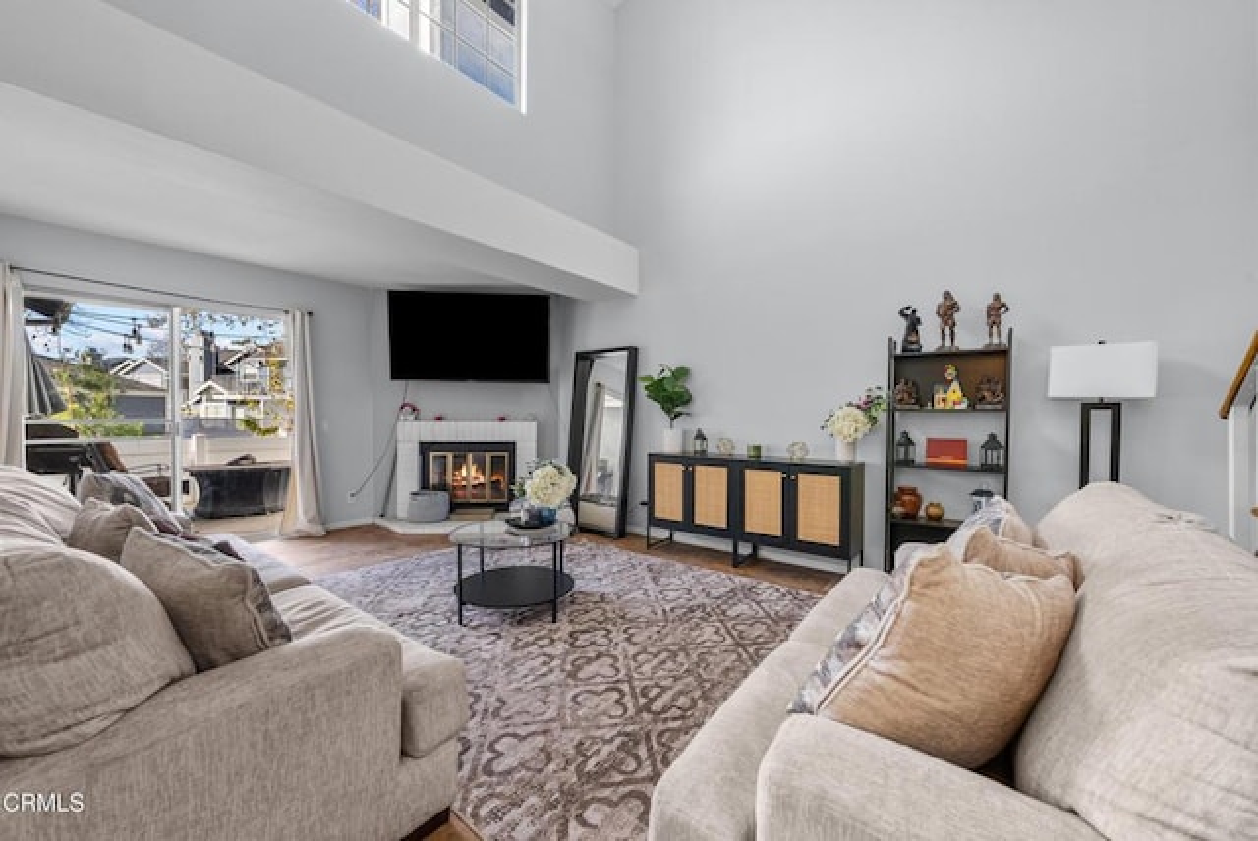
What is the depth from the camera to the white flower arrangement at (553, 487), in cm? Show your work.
Edge pixels: (523, 485), (576, 485)
Physical size parallel to the image plane ≈ 31.5 cm
Apparent size = 576 - 523 = 53 px
Focal length ≈ 530 px
Depth = focal length × physical size / apparent size = 530 × 31.5 / 53 = 315.0 cm
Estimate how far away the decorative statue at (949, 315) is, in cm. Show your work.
Edge pixels: (949, 290), (943, 348)
Physical size parallel to the image plane ≈ 37.2 cm
Apparent size = √((949 - 943)² + (348 - 290)²) = 58 px
Depth = focal length × physical size / apparent size = 530 × 37.2 / 58 = 339.9 cm
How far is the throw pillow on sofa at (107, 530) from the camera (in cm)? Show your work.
Edge pixels: (81, 504), (157, 530)
Physical size parallel to the image plane ≈ 24.2 cm
Apparent size = √((157 - 81)² + (530 - 504)²) = 80 px
Depth = focal length × physical size / apparent size = 530 × 24.2 / 80 = 160.3 cm
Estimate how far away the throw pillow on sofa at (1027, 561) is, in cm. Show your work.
Edge pixels: (960, 547), (1080, 577)
Physical size parallel to the image plane ≈ 27.9 cm
Apparent size = √((1080 - 960)² + (577 - 547)²) = 124 px
Depth = focal length × physical size / apparent size = 530 × 27.9 / 124 = 119.2 cm
